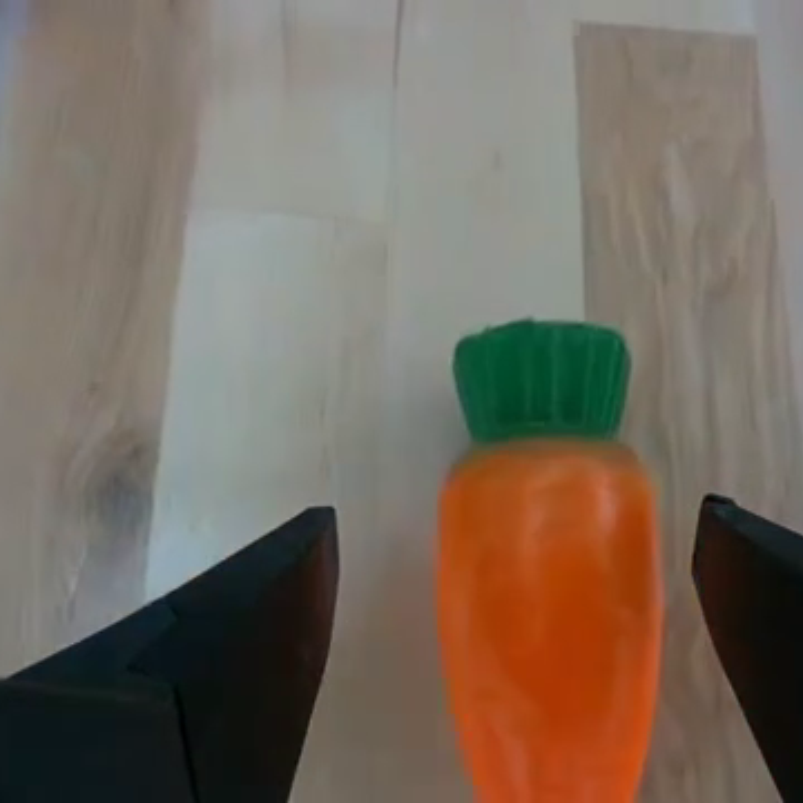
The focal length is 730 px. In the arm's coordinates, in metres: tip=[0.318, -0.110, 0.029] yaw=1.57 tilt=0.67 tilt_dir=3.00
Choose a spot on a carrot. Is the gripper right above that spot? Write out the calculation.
Carrot: pixel (547, 560)
Spot straight below the gripper: (508, 538)
Error right in the picture ≈ 0.006 m
Error up in the picture ≈ -0.004 m
Picture right, in the arm's axes = (cos(yaw), sin(yaw)) = (cos(1.57), sin(1.57)) = (0.001, 1.000)
Picture up, in the arm's axes = (-sin(yaw), cos(yaw)) = (-1.000, 0.001)
Move = error right · picture right + error up · picture up = 0.006 · (0.001, 1.000) + (-0.004) · (-1.000, 0.001) = (0.004, 0.006) m
Goal = tip + move = (0.318, -0.110) + (0.004, 0.006) = (0.322, -0.104) m
Length of the move = √(0.004² + 0.006²) = 0.007 m
Lined up (within 0.02 m)? 0.007 < 0.02, so yes
